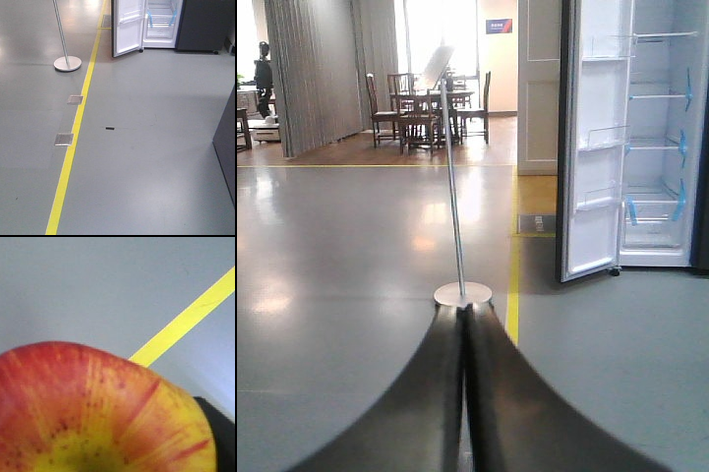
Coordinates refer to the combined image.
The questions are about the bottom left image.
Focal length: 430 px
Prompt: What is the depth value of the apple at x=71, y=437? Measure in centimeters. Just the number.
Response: 9

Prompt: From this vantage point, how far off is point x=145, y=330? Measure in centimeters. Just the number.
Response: 122

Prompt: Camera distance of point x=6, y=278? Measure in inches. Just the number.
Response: 57

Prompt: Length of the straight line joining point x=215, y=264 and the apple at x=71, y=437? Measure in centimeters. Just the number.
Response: 122

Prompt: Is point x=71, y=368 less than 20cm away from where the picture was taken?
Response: Yes.

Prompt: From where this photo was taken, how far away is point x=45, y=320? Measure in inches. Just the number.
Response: 52

